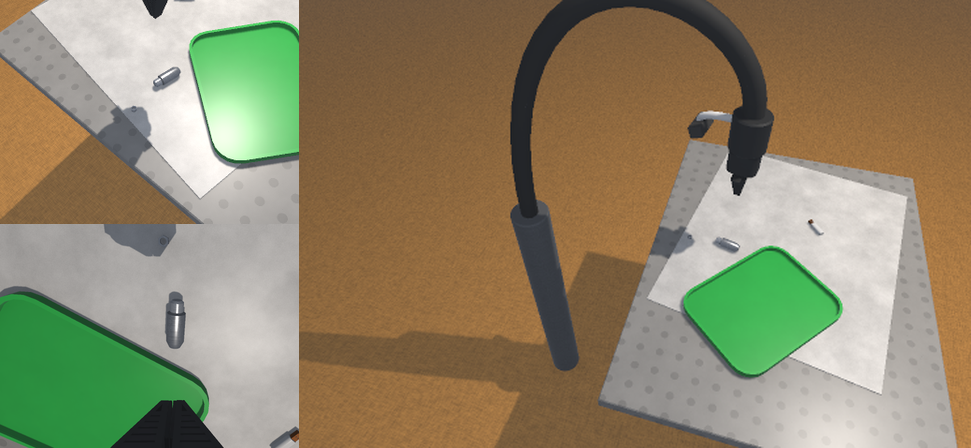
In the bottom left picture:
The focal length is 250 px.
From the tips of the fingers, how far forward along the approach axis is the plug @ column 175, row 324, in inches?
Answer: 5.2 in
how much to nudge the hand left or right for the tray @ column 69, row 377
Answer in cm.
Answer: 13.9 cm left
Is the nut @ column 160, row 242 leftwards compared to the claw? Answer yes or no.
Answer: yes
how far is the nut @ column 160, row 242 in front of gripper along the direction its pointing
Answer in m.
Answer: 0.147 m
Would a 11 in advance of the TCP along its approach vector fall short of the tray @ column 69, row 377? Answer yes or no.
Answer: no
